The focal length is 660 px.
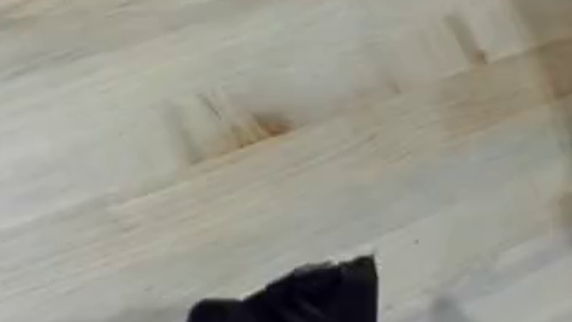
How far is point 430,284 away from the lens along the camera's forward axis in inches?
17.85

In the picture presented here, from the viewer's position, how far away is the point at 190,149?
0.46 metres

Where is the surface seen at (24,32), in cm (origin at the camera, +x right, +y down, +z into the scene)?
(-16.6, -8.1, 46.7)

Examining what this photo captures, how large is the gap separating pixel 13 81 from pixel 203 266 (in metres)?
0.17

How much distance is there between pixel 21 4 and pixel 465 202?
0.33 m

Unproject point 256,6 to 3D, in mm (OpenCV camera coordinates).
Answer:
(-19, -109, 493)

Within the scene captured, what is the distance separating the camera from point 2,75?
1.500 feet

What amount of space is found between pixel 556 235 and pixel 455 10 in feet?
0.62

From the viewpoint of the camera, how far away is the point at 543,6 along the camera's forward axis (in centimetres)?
52.5

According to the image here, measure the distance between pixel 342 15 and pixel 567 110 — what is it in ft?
0.62

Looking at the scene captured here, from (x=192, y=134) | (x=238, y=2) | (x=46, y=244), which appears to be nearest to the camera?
(x=46, y=244)

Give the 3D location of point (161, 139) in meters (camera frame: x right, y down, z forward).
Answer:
(-0.080, -0.013, 0.458)

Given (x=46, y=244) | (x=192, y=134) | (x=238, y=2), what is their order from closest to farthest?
(x=46, y=244) < (x=192, y=134) < (x=238, y=2)

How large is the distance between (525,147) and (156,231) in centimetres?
27.5

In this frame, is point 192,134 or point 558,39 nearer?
point 192,134

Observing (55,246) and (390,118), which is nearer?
(55,246)

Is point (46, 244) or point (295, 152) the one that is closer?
point (46, 244)

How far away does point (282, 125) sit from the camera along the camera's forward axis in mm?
471

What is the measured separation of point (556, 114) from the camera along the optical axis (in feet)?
1.65

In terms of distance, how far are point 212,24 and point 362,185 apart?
152 millimetres

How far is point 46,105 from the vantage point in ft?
1.50

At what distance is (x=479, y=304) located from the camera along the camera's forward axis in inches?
17.85

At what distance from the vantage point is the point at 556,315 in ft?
1.50
